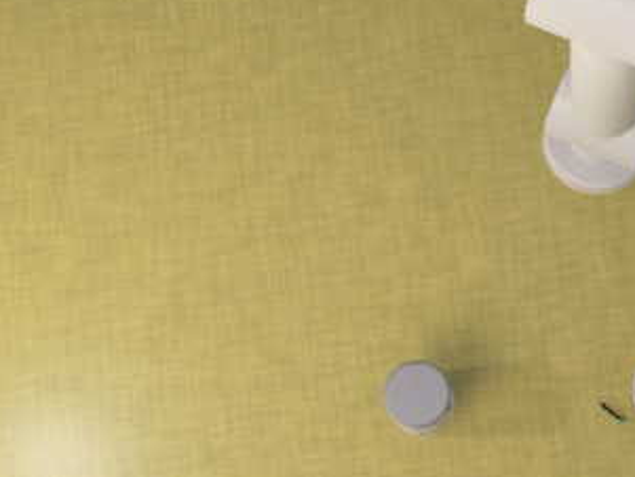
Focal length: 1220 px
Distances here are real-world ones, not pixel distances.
d(the spot at pixel (x=595, y=150), the spot at pixel (x=553, y=167)):
11 centimeters.
the spot at pixel (x=501, y=157) depth (from camera):
146 centimeters.
the spot at pixel (x=245, y=247) → the spot at pixel (x=209, y=89) length:
21 centimeters.
